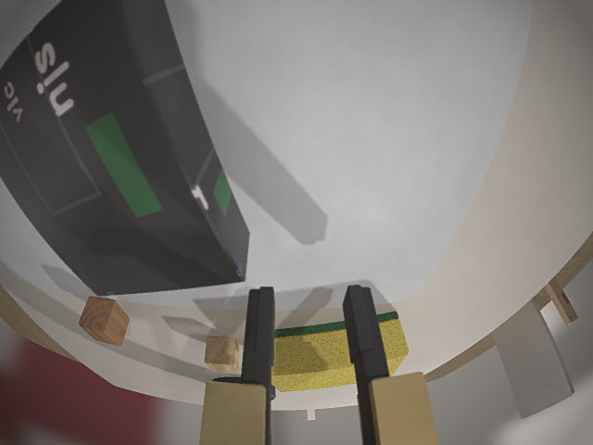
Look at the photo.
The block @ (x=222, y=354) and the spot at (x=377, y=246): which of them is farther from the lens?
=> the block @ (x=222, y=354)
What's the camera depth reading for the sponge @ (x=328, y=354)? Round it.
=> 16 centimeters
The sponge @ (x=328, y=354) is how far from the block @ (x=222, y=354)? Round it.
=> 8 centimeters
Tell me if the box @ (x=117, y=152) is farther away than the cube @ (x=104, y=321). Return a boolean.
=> false
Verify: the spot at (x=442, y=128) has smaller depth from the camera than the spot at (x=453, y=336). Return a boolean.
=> true
